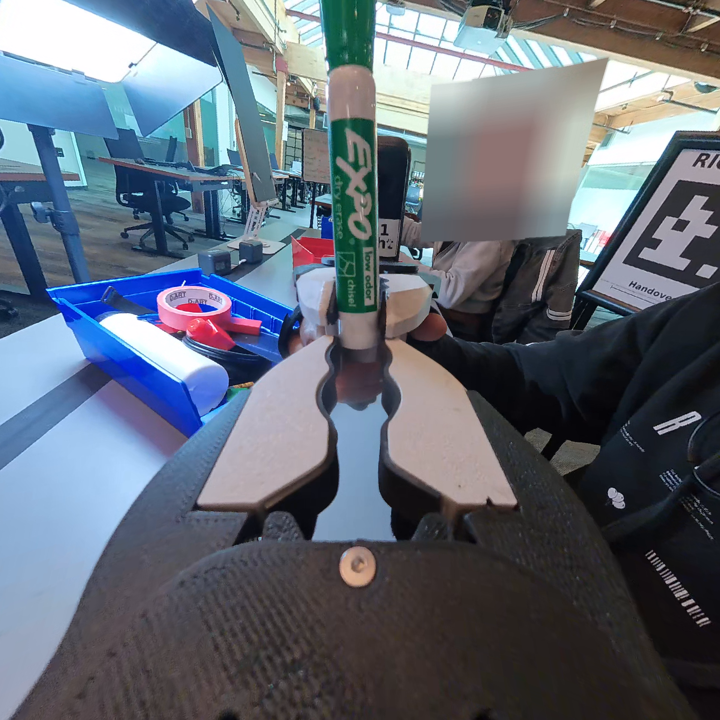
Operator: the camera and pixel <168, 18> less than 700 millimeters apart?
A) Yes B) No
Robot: A
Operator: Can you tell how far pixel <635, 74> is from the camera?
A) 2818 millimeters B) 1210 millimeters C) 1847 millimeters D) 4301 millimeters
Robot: D
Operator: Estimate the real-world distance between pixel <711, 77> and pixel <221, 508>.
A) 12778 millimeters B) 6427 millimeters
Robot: B
